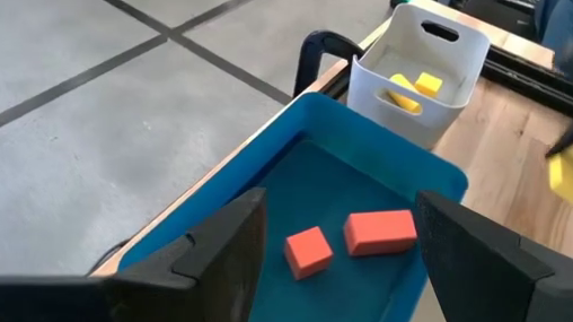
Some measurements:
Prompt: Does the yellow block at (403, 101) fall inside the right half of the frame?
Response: yes

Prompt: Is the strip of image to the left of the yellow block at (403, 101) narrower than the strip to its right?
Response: no

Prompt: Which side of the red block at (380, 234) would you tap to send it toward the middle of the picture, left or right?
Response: right

